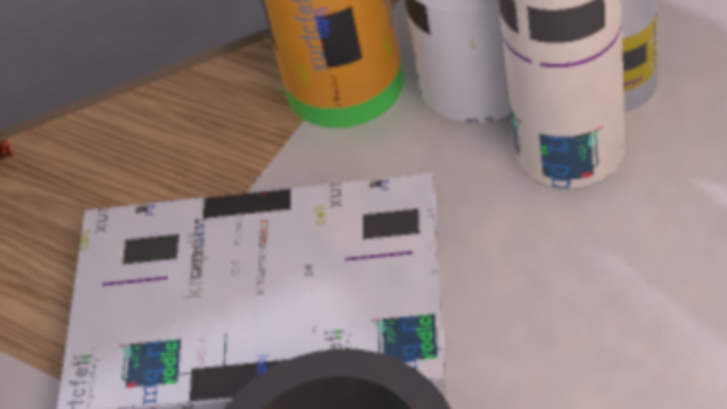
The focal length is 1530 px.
The z-distance from the camera to the jar located at (457,6) is 704 mm.
In camera coordinates, the spot at pixel (324,101) has a depth of 766 mm.
Between the spot at pixel (78,93) and the spot at pixel (442,354), the lens is nearest to the spot at pixel (442,354).
From where the picture was taken, the spot at pixel (423,170) is about 755 mm away.
The range from the camera to the spot at pixel (554,251) is 711 mm.
